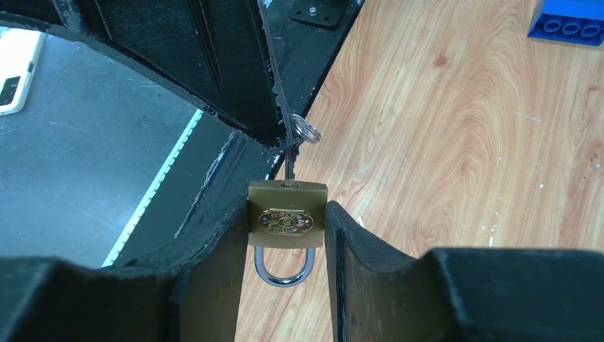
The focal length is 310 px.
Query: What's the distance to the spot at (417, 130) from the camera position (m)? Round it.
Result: 0.32 m
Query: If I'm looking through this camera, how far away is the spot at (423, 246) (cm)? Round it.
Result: 28 cm
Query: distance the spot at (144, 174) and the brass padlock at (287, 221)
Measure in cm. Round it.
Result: 31 cm
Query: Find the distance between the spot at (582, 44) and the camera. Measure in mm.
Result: 313 mm
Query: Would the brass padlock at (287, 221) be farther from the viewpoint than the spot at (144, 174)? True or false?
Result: false
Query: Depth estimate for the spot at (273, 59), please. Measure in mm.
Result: 113 mm
